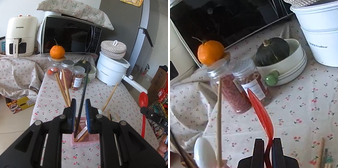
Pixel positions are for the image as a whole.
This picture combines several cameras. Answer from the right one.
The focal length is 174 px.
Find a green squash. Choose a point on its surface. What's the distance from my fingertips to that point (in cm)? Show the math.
Where the fingertips would meet: pixel (270, 147), depth: about 12.9 cm
Green squash: pixel (273, 52), depth: about 45.4 cm
Forward = object depth - fingertip depth = 45.4 - 12.9 = 32.5 cm
Right of the fingertips: about 1.2 cm
Down from the fingertips: about -16.3 cm
Straight-line distance = sqrt(forward^2 + right^2 + down^2) = sqrt(32.5^2 + 1.2^2 + (-16.3)^2) = 36.4 cm
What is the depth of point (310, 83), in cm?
44.0
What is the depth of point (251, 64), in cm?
39.1
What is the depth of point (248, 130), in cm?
40.7
